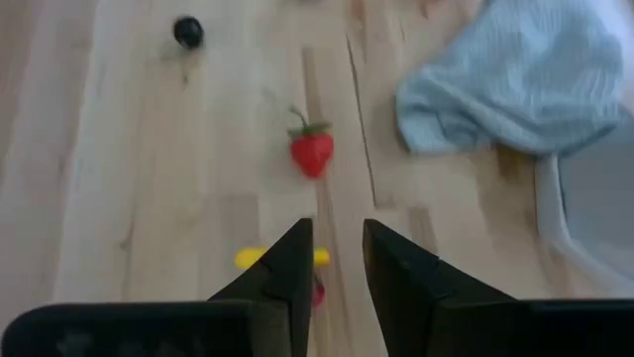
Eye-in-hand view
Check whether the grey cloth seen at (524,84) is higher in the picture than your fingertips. Yes.
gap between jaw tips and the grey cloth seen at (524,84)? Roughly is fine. That's about 24 cm.
